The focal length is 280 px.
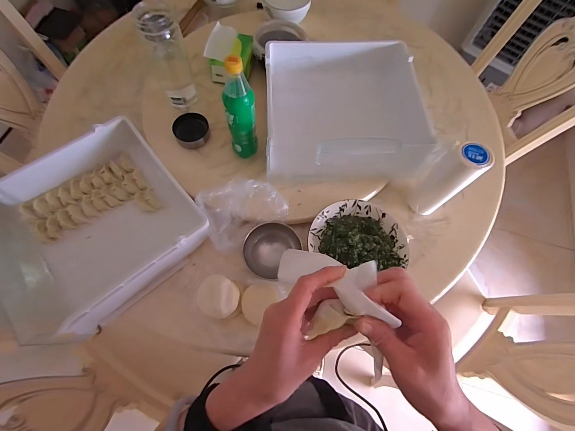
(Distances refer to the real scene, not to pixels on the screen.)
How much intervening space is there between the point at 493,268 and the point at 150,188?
57.42 inches

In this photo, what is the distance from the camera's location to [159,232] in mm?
645

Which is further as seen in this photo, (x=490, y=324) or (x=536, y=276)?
(x=536, y=276)

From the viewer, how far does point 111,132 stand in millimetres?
618

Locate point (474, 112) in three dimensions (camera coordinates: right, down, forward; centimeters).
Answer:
(52.0, -28.6, 79.6)

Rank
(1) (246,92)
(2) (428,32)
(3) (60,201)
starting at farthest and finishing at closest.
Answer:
1. (2) (428,32)
2. (3) (60,201)
3. (1) (246,92)

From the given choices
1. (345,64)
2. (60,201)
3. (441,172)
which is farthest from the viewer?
(345,64)

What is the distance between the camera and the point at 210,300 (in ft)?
1.637

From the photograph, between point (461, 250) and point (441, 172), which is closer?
point (441, 172)

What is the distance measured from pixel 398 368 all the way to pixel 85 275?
633 mm

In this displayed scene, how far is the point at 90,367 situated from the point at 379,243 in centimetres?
78.7

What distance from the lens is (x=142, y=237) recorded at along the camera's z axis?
618 mm

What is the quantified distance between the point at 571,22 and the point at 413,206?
0.777 metres

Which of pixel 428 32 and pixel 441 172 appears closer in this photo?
pixel 441 172

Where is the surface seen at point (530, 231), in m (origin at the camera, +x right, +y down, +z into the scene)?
(1.071, 0.072, 1.259)

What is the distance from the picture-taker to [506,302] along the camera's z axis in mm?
851

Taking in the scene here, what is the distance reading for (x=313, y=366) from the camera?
252 mm

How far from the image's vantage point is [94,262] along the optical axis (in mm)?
582

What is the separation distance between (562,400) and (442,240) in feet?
1.155

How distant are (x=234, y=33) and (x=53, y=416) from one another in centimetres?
96.5

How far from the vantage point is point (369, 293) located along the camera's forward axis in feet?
0.811

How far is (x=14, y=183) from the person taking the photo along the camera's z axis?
0.587 m

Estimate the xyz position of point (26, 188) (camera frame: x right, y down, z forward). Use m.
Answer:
(-0.596, -0.060, 0.609)
